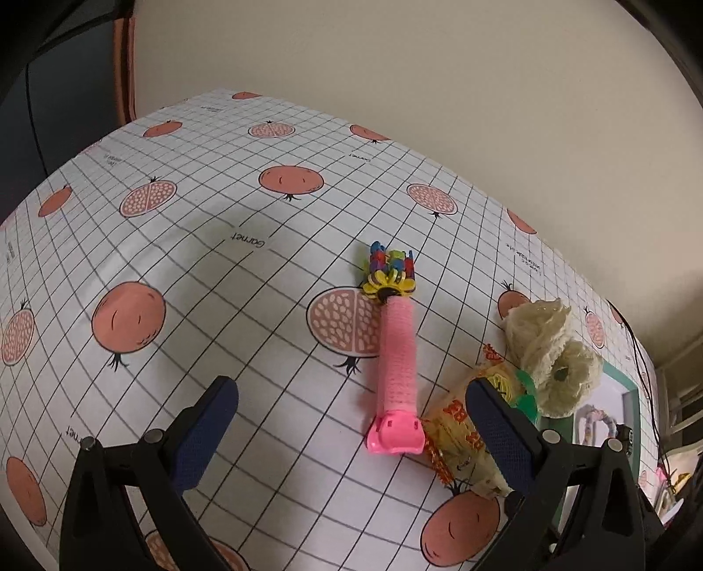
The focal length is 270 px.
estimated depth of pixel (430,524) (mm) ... 126
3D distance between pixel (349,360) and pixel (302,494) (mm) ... 94
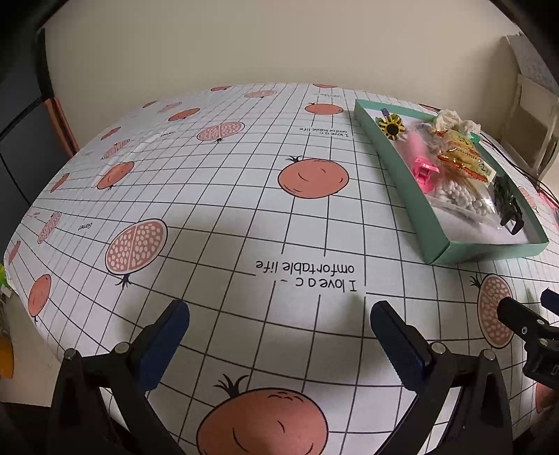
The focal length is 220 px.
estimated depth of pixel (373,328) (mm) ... 102
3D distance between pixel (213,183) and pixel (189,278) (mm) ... 103
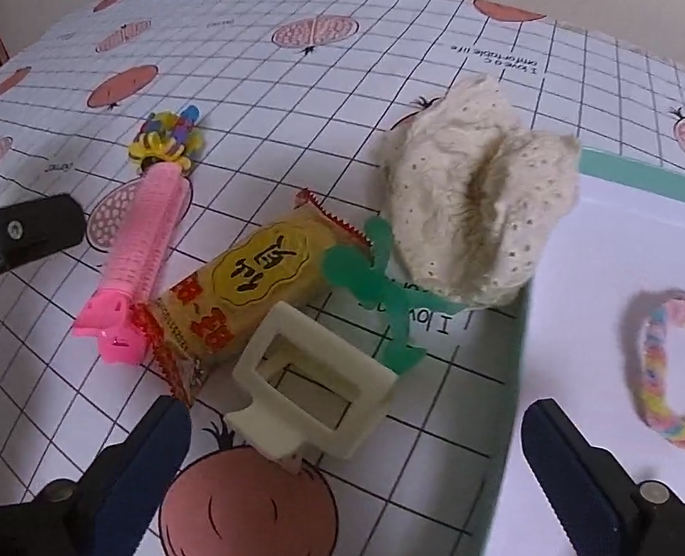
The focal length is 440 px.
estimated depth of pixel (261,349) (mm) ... 156
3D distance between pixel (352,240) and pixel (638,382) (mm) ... 135
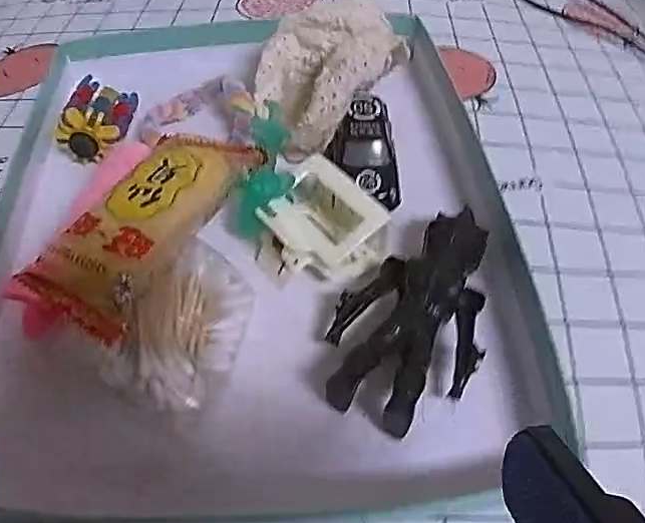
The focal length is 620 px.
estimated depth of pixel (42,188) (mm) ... 299
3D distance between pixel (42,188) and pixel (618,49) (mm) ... 404
